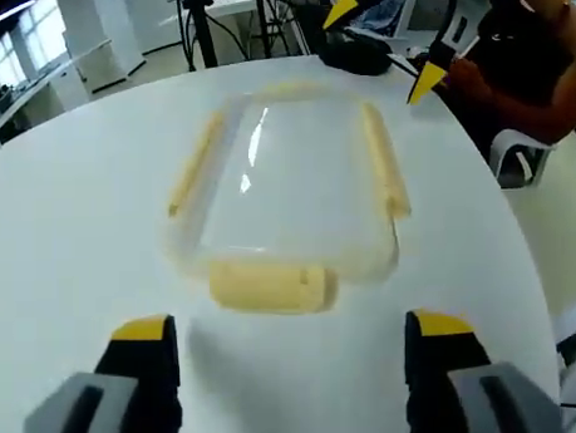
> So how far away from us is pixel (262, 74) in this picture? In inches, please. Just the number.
12.6
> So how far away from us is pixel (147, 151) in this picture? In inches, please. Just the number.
9.6
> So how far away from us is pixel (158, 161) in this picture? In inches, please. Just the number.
9.0
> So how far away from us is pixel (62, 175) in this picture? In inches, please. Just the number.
9.9
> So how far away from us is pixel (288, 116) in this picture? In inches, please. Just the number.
9.5
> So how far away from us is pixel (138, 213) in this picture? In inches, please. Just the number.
7.4
